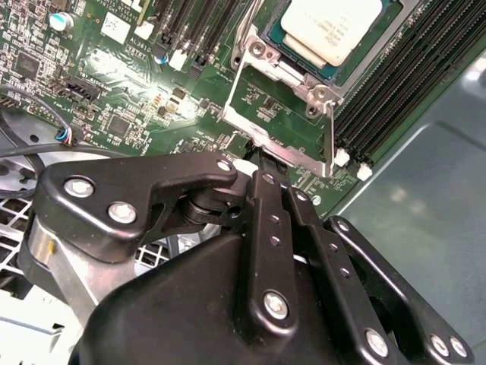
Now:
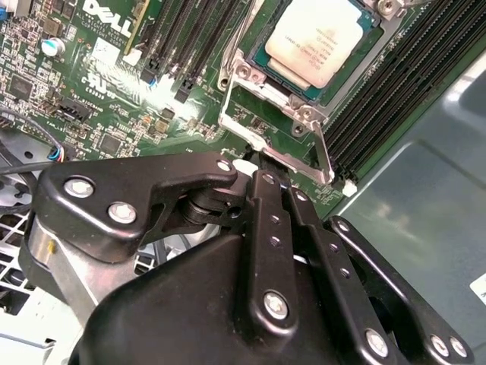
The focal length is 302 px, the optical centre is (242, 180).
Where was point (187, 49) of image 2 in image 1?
[200, 25]
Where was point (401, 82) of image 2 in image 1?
[419, 61]
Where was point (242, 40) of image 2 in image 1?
[257, 16]
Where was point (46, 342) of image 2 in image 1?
[54, 328]
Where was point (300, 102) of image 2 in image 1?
[315, 81]
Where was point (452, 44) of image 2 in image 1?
[473, 20]
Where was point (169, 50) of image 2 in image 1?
[181, 26]
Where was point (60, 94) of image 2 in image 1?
[68, 73]
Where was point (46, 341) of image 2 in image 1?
[54, 326]
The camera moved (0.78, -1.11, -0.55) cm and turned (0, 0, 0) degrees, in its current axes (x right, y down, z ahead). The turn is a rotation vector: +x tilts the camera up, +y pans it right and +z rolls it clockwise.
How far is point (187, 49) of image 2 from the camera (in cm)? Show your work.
Match in image 1: (200, 25)
Lens distortion: small
With the camera's turn undone = (200, 25) rotated by (0, 0, 0) degrees = (200, 25)
Shift in y = 25 − 49 = -24 px
Pixels from centre = 25 − 180 = -155 px
Depth = (focal length × move down − pixels from centre × move ahead) / shift = (302 × (-1.11) − (-155) × (-0.55)) / (-24) = (-335.22 − 85.25) / (-24) = -420.47 / (-24) = 17.5 cm
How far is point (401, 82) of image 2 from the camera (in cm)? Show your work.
Match in image 1: (419, 61)
Lens distortion: small
With the camera's turn undone = (419, 61) rotated by (0, 0, 0) degrees = (419, 61)
Shift in y = 61 − 82 = -21 px
Pixels from centre = 61 − 180 = -119 px
Depth = (focal length × move down − pixels from centre × move ahead) / shift = (302 × (-1.11) − (-119) × (-0.55)) / (-21) = (-335.22 − 65.45) / (-21) = -400.67 / (-21) = 19.1 cm
